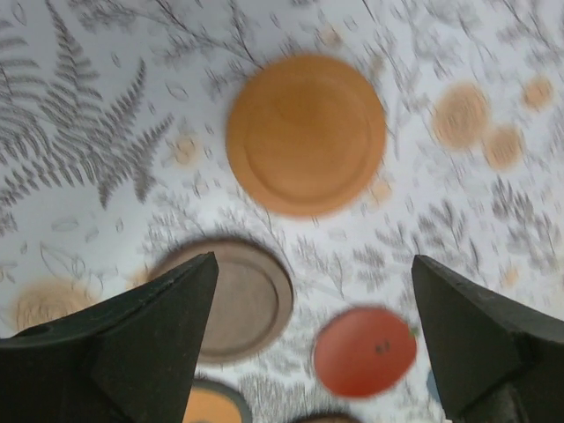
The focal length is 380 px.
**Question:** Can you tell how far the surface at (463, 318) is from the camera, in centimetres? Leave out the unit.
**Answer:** 8.5

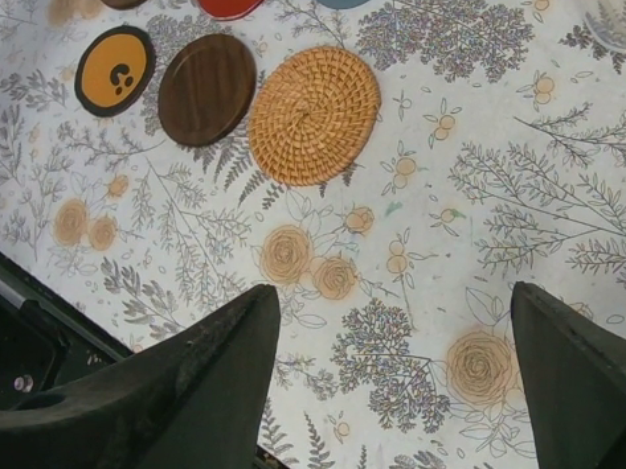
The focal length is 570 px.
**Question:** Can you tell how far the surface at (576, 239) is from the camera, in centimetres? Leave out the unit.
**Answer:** 28.8

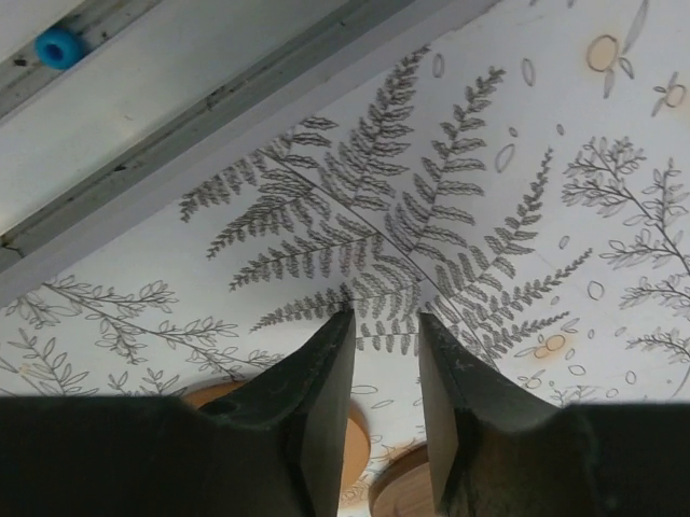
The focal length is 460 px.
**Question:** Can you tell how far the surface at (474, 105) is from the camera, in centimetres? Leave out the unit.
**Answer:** 11.2

